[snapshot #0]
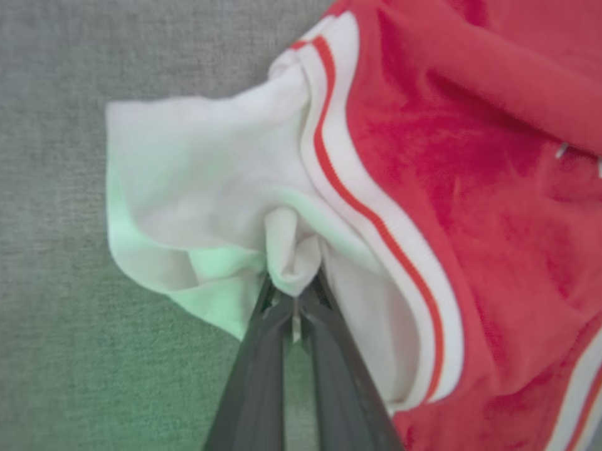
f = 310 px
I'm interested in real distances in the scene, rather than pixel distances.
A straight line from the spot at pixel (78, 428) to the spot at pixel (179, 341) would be 3.9 cm long.
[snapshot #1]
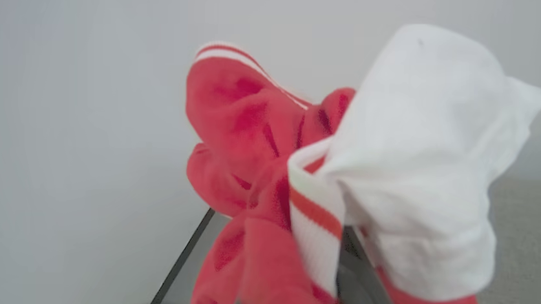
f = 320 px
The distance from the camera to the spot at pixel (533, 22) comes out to 29.9 cm.
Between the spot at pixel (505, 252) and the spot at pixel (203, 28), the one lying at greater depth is the spot at pixel (203, 28).
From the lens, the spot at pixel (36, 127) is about 50.4 cm away.
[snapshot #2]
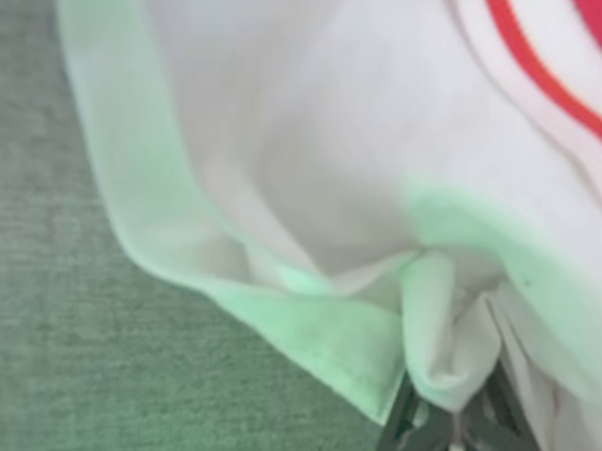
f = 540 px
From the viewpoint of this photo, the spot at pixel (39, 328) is 8.8 cm away.
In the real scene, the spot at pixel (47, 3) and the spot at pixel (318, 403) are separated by 6.8 cm, point to point.
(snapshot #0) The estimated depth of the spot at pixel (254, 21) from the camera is 9.3 cm.
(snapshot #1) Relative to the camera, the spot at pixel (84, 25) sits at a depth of 53.3 cm.
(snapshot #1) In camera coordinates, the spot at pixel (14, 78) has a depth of 47.2 cm.
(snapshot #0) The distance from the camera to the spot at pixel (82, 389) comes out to 8.8 cm.
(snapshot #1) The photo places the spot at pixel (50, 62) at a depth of 50.4 cm.
